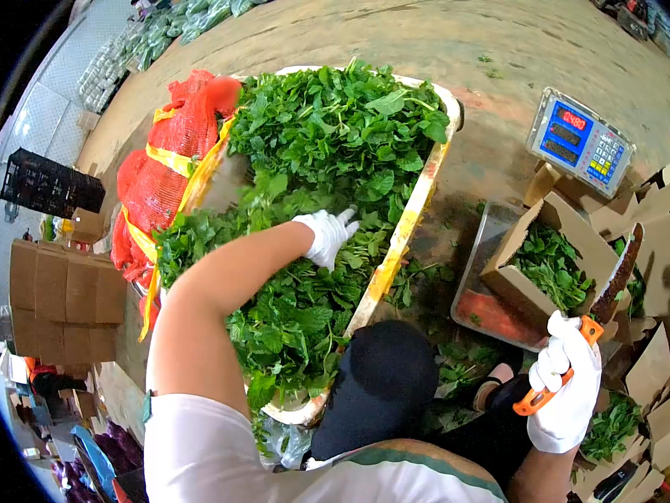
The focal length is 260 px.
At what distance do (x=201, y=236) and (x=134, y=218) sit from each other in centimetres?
32.3

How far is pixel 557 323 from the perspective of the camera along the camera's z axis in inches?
6.20

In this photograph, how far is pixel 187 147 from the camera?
0.534m

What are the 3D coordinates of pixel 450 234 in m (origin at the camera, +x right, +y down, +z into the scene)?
(0.315, -0.048, 0.655)

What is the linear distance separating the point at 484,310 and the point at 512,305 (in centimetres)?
7.2

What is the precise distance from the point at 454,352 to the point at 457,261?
24.7cm

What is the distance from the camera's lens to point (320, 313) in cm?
34.9

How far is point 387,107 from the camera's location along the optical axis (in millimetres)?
328

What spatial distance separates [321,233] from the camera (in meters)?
0.400

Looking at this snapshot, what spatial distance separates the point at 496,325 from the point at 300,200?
20.05 inches

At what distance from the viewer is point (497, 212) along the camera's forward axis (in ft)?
1.782

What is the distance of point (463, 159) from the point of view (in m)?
0.670

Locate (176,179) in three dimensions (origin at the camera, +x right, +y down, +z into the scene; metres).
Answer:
(-0.413, -0.185, 0.553)

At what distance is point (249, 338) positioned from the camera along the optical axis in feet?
1.071

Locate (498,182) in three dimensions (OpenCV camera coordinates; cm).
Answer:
(47.8, -20.9, 63.2)

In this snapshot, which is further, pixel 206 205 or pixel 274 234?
pixel 206 205

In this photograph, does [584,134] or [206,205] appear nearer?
[584,134]

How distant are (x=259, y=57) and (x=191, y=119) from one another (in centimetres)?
94.9

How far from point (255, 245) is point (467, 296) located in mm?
477

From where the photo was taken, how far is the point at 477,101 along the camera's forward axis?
0.696m

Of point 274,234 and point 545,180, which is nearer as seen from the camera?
point 274,234
